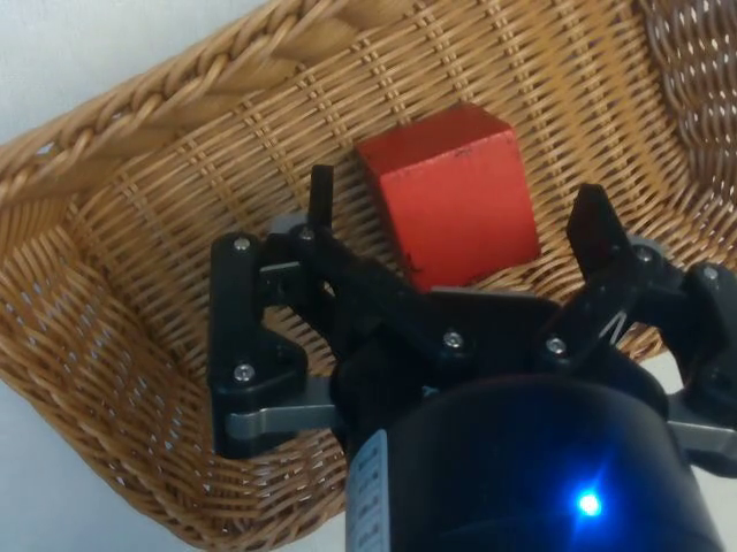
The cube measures 5 cm across.
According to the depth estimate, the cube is 24 cm from the camera.
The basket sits 22 cm from the camera.
